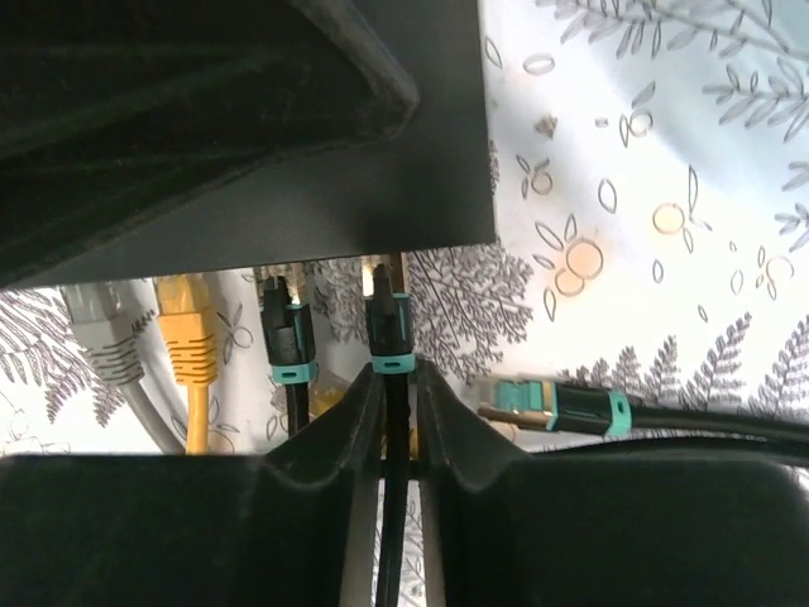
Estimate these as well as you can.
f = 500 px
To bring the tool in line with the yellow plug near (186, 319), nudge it left.
